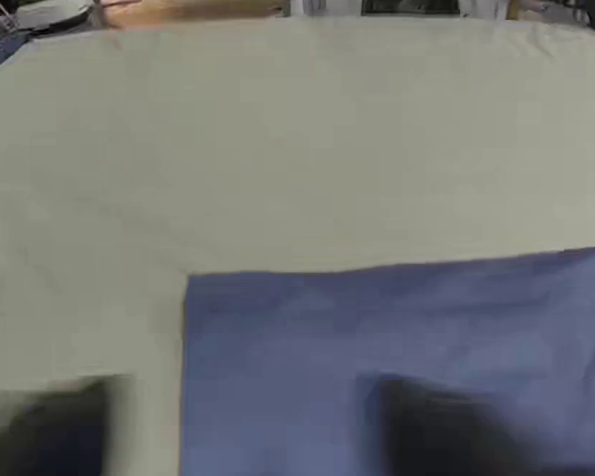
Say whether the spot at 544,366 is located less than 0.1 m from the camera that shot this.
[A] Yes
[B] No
B

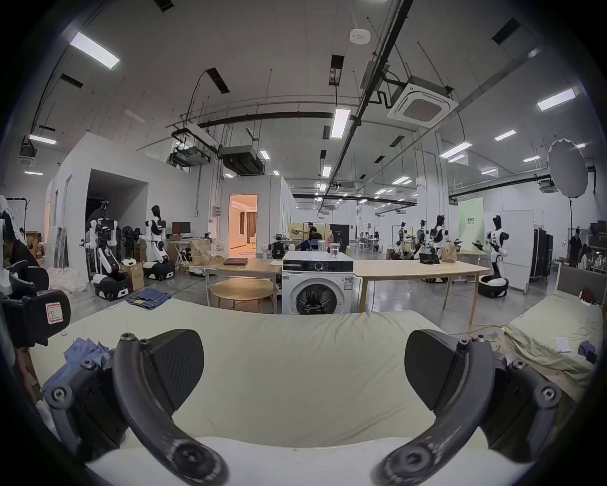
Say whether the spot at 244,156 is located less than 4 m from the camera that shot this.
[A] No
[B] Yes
A

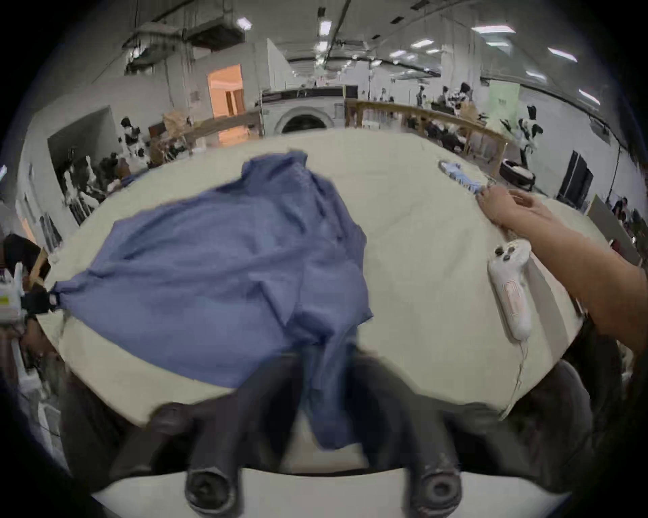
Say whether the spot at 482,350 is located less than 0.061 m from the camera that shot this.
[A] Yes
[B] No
B

